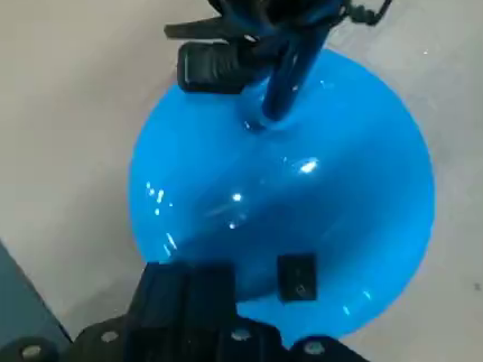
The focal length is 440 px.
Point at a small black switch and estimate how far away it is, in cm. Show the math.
Pixel: (299, 276)
Edges: (296, 254), (296, 300)
Apparent size = 300 - 254 = 46 px
Real size ≈ 1.9 cm
Depth = focal length × real size / apparent size = 440 × 1.9 / 46 = 18.2 cm
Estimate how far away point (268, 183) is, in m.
0.20
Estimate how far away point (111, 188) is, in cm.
21.0
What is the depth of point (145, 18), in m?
0.22
